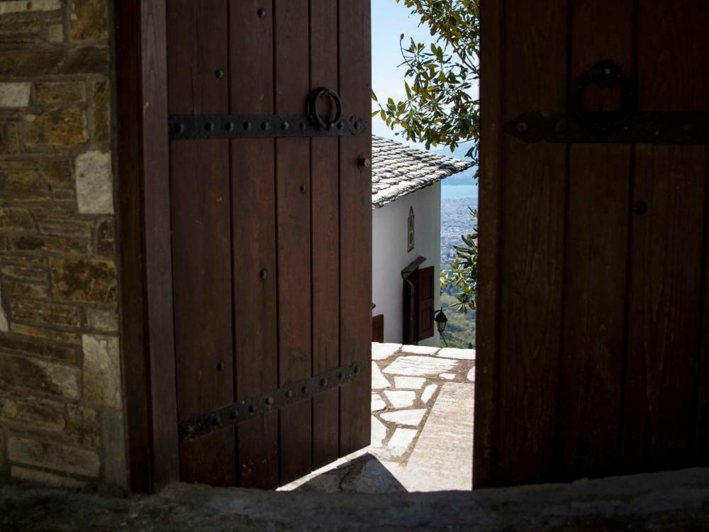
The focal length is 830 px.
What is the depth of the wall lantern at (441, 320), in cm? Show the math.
Opposite edges: (438, 309), (444, 331)
True span ≈ 32.2 cm
Span in pixels = √((444 - 438)² + (331 - 309)²) = 23 px
Depth = focal length · true span / span in pixels = 830 · 32.2 / 23 = 1162.0 cm
